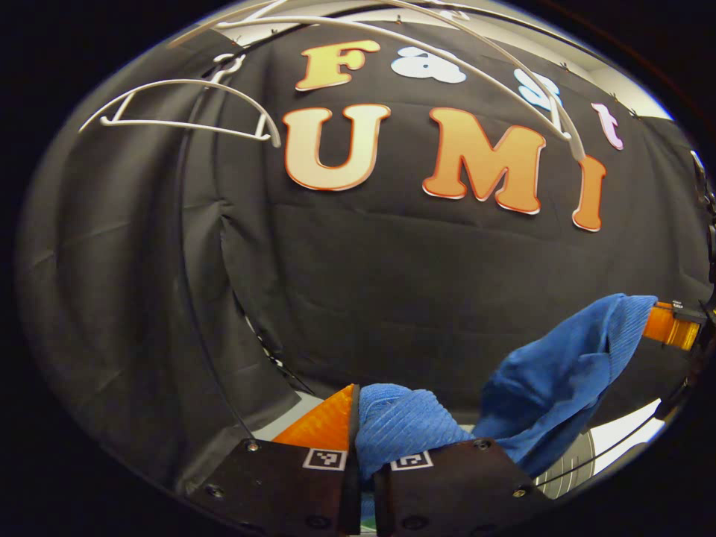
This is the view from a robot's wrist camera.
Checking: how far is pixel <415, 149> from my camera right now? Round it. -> 0.57 m
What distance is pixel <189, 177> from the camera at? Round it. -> 0.59 m
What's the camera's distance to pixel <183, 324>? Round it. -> 0.60 m
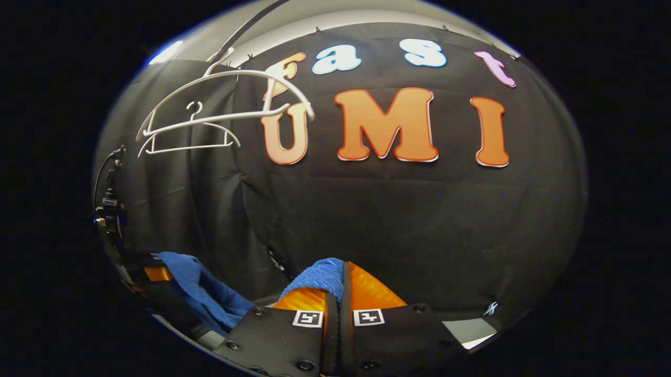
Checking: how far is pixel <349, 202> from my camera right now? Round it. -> 0.67 m
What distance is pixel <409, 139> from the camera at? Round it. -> 0.53 m
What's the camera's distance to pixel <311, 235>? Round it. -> 0.79 m
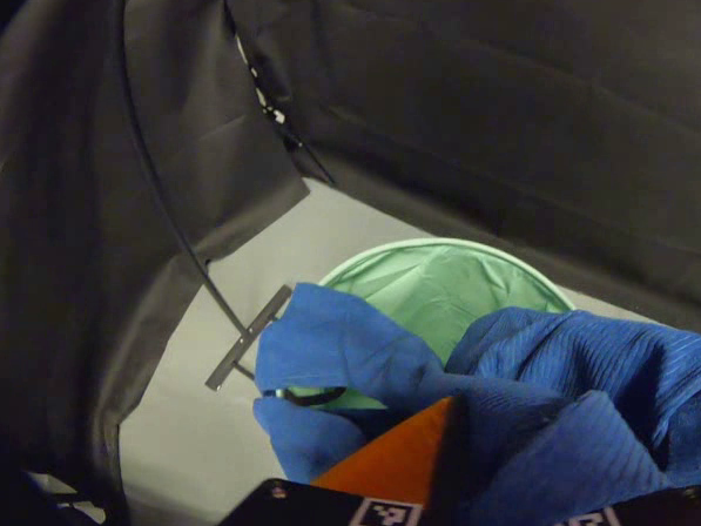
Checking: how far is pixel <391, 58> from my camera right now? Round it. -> 0.59 m
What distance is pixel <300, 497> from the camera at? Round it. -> 0.08 m
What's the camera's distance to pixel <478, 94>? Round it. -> 0.56 m
